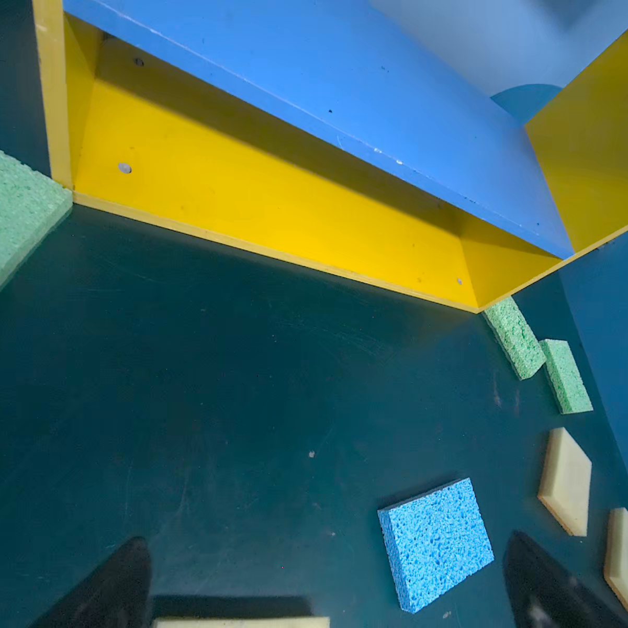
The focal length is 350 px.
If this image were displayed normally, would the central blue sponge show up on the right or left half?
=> right
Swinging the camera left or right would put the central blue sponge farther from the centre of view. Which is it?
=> left
